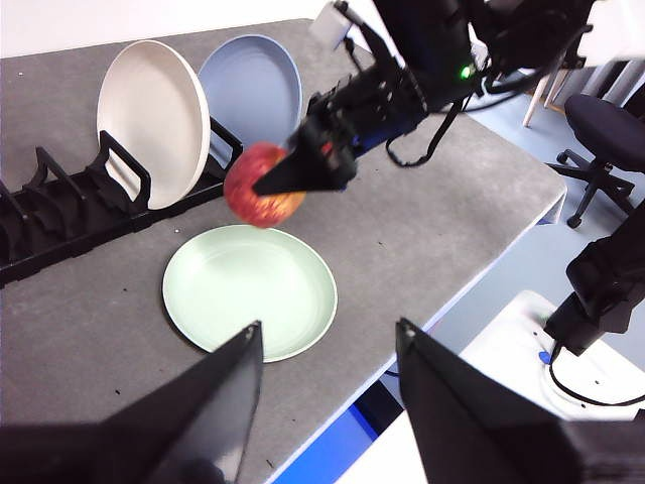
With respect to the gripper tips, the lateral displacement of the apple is 7.9 cm to the left.
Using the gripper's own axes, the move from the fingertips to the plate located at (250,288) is 9.6 cm to the left, 17.4 cm down and 38.4 cm forward.
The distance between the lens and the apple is 43.7 cm.
